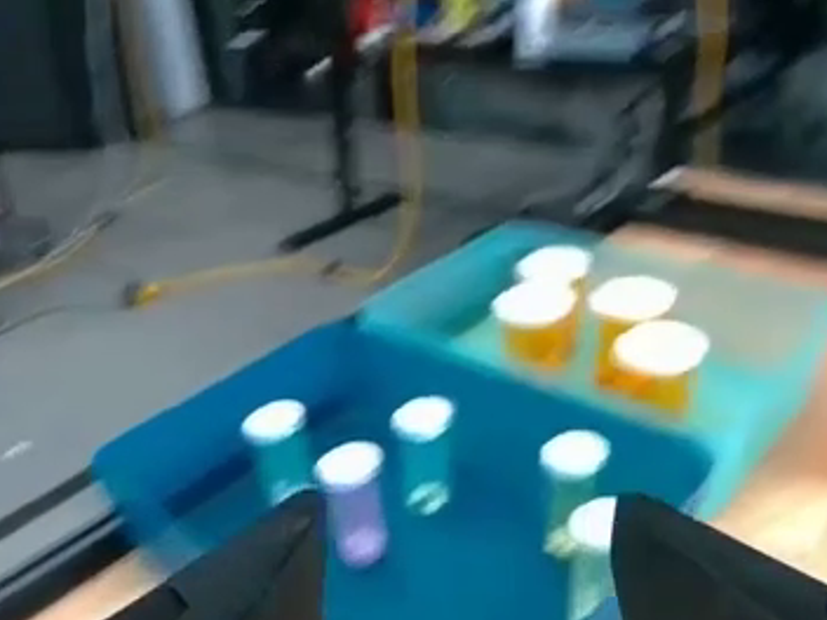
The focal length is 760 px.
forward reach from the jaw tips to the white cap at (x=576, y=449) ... 24cm
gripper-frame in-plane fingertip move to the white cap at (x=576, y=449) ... right 7cm / down 9cm
